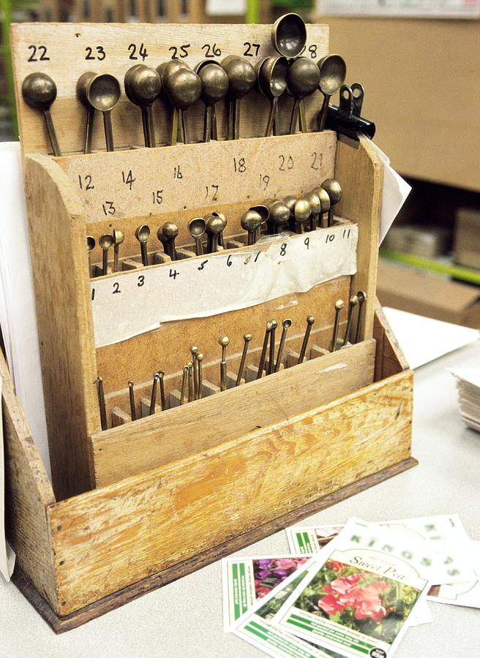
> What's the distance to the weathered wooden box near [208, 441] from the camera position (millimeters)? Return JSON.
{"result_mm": 1047}
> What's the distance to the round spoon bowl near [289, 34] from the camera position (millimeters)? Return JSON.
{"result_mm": 1083}
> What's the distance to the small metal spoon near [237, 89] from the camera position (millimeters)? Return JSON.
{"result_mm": 1043}
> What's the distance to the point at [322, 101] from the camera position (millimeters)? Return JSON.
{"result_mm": 1147}
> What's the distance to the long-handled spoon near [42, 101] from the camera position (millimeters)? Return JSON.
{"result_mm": 948}
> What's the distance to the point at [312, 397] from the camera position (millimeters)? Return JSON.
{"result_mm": 1132}
